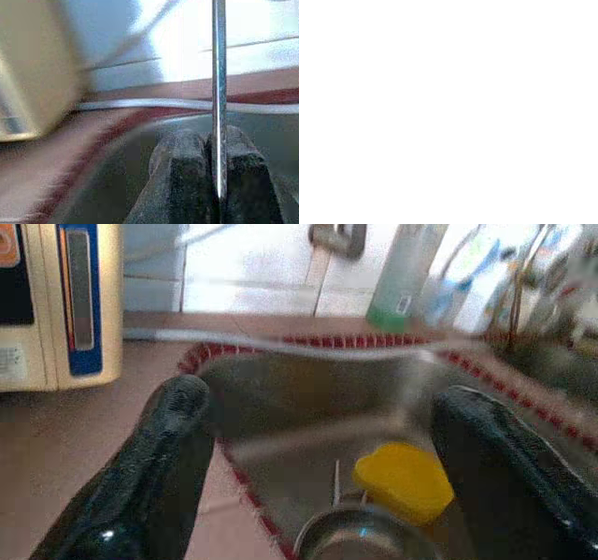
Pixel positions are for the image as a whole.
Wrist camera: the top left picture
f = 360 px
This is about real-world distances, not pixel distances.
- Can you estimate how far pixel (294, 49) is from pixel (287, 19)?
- 3.7 cm
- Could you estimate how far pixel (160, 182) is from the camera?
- 6.8 cm
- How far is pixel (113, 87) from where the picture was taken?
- 52.4 cm
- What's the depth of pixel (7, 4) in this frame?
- 38.5 cm
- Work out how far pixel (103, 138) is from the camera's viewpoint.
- 41.1 cm
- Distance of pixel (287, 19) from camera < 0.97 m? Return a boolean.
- True
